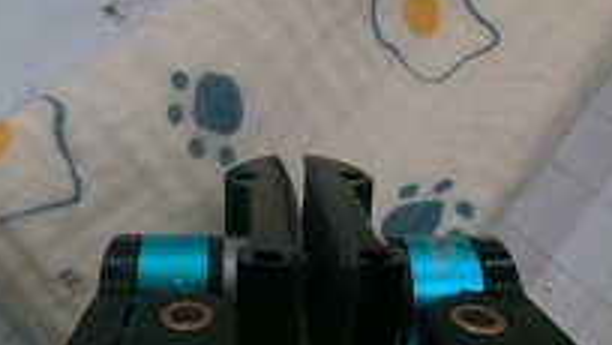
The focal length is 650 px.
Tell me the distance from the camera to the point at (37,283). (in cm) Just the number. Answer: 9
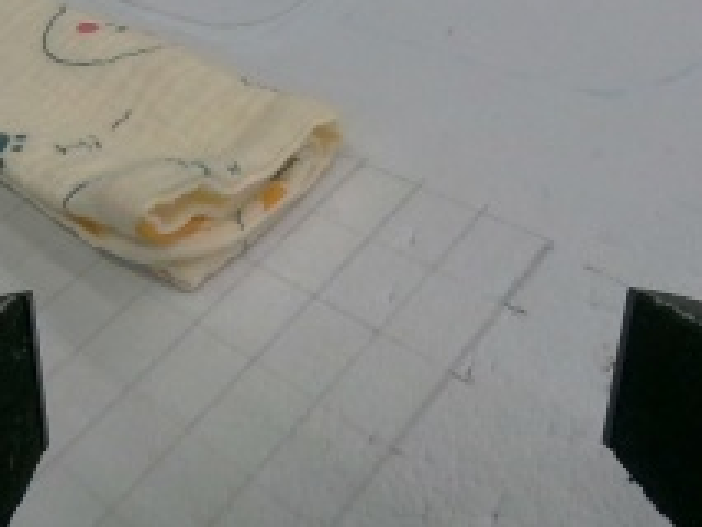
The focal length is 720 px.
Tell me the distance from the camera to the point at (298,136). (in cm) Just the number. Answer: 19
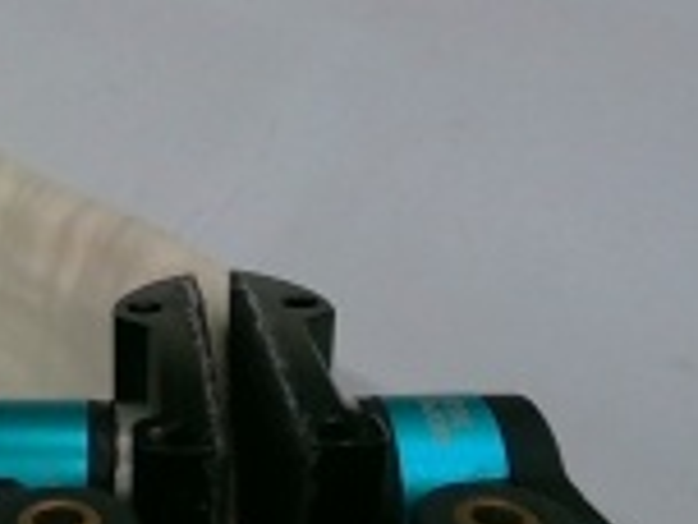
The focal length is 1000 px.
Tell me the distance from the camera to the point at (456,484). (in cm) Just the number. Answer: 8
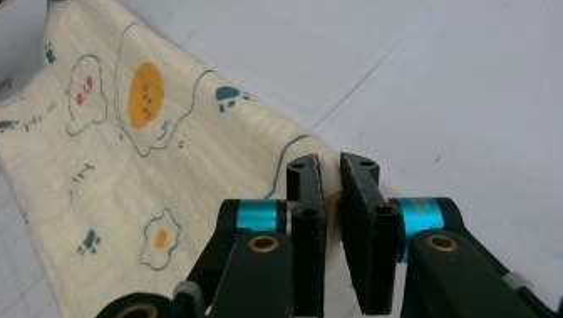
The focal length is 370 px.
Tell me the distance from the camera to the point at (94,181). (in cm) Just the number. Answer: 23
